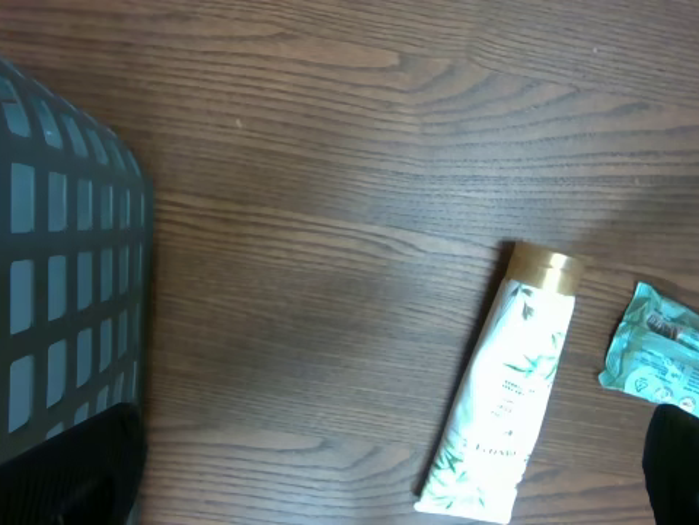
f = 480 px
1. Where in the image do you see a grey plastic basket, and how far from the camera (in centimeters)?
<21, 277>, 17 cm
